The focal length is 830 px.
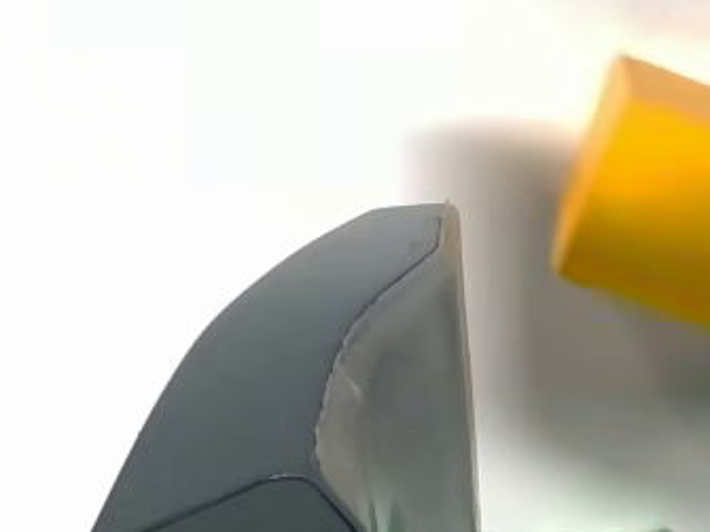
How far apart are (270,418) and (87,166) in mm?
165

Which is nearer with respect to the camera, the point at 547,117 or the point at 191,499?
the point at 191,499

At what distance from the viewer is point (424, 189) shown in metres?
0.208

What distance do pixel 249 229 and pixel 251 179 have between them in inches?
0.57

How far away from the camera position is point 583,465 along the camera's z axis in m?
0.234

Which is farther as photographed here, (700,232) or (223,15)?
(223,15)

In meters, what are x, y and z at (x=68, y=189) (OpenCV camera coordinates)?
(-0.077, -0.020, 0.234)

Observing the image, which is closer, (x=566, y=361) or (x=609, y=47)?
(x=609, y=47)

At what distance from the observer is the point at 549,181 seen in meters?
0.200

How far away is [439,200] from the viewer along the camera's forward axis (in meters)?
0.209

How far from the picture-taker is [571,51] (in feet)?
0.607

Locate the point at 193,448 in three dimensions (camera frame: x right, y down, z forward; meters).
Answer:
(-0.015, 0.017, 0.081)

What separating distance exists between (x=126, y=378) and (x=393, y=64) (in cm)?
12.9

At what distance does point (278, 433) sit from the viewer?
0.263 feet

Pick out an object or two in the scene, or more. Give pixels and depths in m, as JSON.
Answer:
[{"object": "yellow cube", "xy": [685, 193], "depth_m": 0.153}]

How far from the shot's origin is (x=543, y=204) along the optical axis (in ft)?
0.664

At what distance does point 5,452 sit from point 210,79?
15.5 cm

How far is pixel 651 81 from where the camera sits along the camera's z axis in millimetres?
166
